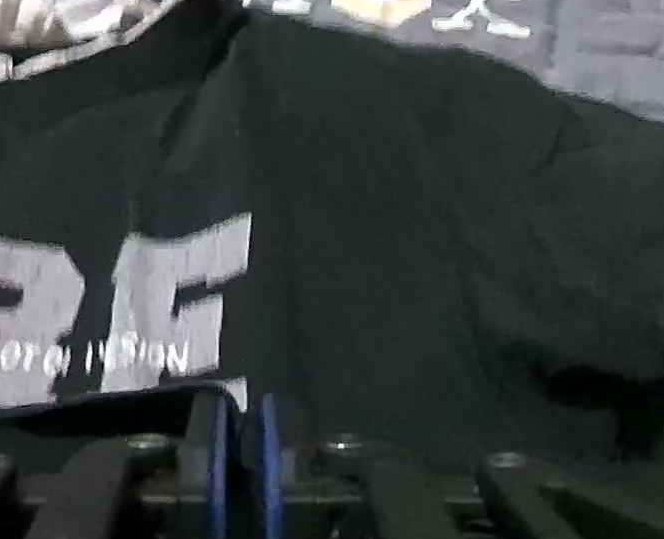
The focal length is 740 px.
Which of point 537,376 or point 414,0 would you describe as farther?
point 414,0

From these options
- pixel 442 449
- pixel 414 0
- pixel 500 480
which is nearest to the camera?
pixel 500 480

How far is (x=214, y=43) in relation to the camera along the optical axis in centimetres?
32.1

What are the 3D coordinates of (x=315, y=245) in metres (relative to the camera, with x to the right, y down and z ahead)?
(-0.005, -0.007, 0.220)

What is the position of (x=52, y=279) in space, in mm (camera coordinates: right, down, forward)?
(-92, 4, 235)

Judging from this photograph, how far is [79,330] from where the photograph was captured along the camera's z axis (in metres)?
0.221

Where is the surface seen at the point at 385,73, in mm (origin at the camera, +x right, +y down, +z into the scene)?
(21, -72, 269)

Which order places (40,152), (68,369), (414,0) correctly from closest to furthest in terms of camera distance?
(68,369), (40,152), (414,0)

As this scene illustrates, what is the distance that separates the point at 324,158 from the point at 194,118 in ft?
0.228

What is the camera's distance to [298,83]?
264 millimetres

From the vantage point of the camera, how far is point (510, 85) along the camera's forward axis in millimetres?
282

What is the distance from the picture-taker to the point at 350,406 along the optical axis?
191 millimetres

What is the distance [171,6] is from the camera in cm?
31.8

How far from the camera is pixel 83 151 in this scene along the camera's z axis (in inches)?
10.91

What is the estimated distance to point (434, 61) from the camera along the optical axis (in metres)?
0.281

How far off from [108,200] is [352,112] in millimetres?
92

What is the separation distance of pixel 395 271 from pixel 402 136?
5.5 cm

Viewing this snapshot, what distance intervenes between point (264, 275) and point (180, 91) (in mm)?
129

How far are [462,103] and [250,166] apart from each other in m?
0.083

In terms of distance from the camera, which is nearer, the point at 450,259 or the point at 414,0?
the point at 450,259

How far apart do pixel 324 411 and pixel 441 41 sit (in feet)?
0.786

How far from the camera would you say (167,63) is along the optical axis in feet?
1.027
